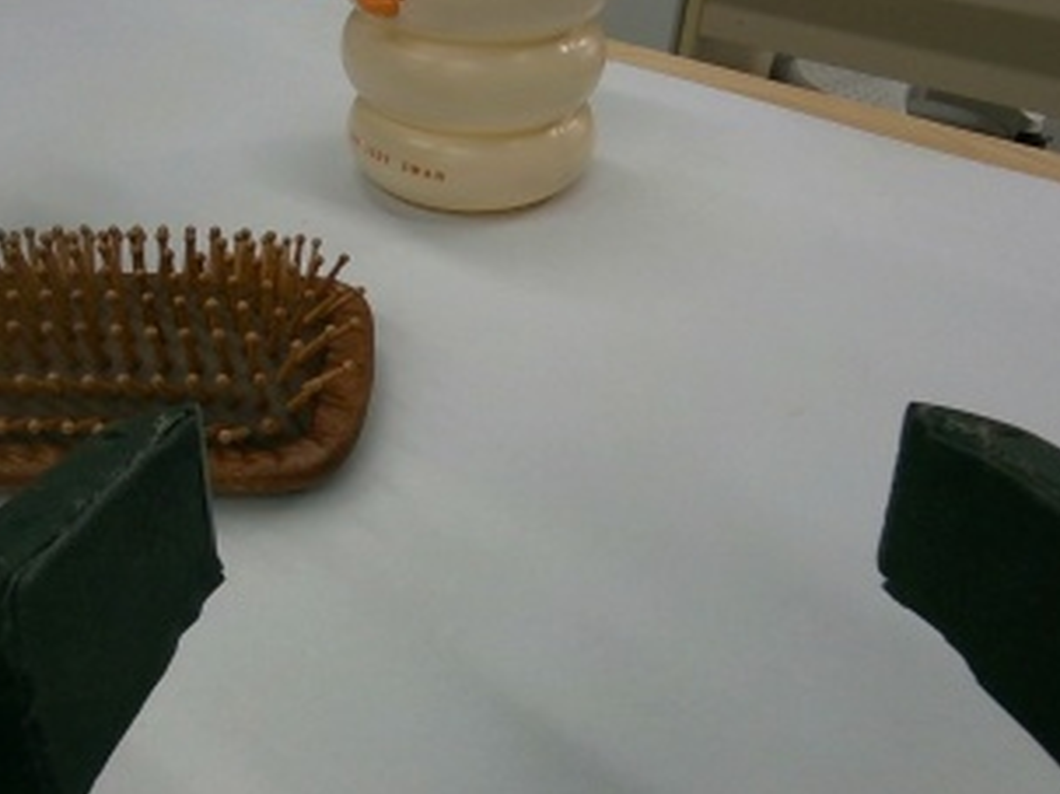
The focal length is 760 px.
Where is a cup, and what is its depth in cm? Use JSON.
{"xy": [474, 89], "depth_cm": 26.4}
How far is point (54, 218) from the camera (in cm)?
29.1
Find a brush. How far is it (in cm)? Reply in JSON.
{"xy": [106, 365], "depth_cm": 20.1}
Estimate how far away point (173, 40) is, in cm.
44.7
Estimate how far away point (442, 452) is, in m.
0.207
